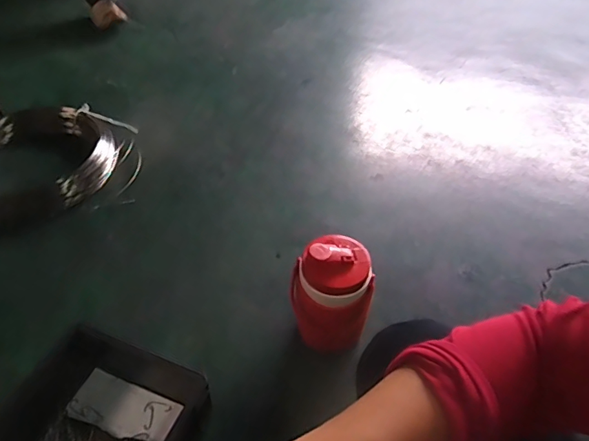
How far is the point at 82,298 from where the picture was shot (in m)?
0.937

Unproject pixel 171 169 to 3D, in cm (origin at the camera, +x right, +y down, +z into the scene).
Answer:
(-31.0, -12.9, 118.7)

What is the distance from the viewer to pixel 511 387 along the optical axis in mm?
305

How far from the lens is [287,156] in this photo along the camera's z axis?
124.7 centimetres

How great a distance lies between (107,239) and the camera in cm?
103.5

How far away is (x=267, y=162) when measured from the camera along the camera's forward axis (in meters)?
1.235

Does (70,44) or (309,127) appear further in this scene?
(70,44)

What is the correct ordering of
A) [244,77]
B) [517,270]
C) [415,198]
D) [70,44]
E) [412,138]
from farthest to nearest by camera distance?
1. [70,44]
2. [244,77]
3. [412,138]
4. [415,198]
5. [517,270]

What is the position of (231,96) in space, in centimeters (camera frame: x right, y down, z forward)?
(-18.7, -36.8, 139.7)

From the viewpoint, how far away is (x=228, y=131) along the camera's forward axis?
125.7cm

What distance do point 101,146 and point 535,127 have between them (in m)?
1.179

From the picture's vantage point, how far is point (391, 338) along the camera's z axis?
0.896 meters

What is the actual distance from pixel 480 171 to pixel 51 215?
3.506 ft

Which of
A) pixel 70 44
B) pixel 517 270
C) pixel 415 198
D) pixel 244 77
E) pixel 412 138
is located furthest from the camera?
pixel 70 44

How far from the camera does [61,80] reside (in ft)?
4.882

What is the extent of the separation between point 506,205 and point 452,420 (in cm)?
97.5

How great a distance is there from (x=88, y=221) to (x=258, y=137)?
1.566ft

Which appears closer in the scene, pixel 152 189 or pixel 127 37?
pixel 152 189

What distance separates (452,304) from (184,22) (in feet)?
5.127

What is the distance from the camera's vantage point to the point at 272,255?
1018mm

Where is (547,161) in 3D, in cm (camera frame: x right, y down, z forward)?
(65.6, -15.3, 122.2)

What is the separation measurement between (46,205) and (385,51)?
1.209m

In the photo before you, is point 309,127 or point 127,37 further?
point 127,37
